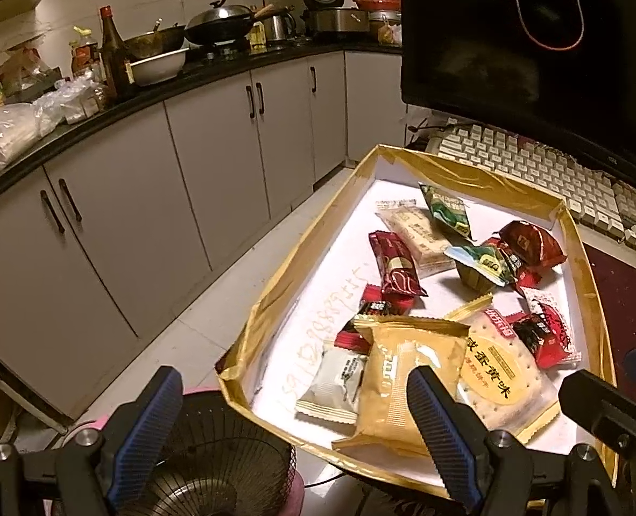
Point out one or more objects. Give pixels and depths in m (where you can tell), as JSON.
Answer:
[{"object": "pink fan heater", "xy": [211, 494], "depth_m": 0.360}, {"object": "dark monitor", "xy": [539, 37]}]

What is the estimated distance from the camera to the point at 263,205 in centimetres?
132.9

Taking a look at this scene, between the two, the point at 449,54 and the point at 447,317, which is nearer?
the point at 447,317

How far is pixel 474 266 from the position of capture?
0.716 feet

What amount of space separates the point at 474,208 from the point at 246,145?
972mm

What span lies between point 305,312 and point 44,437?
1156 mm

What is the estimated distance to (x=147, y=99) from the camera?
71.3cm

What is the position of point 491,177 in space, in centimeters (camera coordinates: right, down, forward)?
(19.0, -9.0, 31.9)

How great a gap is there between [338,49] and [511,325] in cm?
163.1

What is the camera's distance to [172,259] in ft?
3.265

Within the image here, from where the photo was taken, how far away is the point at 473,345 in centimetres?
17.9

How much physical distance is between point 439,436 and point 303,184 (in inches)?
60.00

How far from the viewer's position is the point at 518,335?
0.185m

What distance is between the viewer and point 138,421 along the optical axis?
7.0cm

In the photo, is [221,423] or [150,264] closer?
[221,423]

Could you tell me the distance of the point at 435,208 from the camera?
0.902 feet

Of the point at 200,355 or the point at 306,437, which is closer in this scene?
the point at 306,437

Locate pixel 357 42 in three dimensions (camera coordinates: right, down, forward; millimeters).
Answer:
(224, -1131, 1458)
